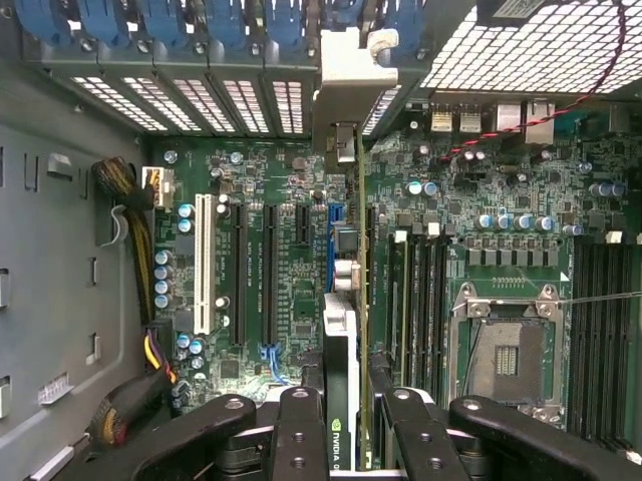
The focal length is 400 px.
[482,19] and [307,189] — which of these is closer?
[482,19]

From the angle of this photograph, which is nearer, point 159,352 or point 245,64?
point 245,64

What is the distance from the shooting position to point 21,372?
0.479ft

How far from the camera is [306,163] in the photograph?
254 millimetres

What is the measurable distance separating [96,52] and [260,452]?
0.477 ft

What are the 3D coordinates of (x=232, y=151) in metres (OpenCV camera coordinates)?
(-0.056, -0.060, 0.252)

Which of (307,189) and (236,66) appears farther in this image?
(307,189)

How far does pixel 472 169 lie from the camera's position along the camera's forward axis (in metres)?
0.256

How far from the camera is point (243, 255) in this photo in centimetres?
25.2

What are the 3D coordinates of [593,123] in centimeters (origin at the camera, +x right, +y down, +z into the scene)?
(17.6, -7.8, 25.1)

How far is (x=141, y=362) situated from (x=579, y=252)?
0.291 meters

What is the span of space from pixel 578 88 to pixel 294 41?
0.171 meters

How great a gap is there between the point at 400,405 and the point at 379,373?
31mm

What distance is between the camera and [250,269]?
9.97 inches

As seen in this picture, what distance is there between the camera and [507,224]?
0.251 meters

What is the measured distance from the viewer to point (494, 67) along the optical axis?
19.1 centimetres

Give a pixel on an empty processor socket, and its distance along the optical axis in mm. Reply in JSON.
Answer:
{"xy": [507, 356], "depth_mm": 260}

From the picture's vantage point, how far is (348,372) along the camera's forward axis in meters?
0.132
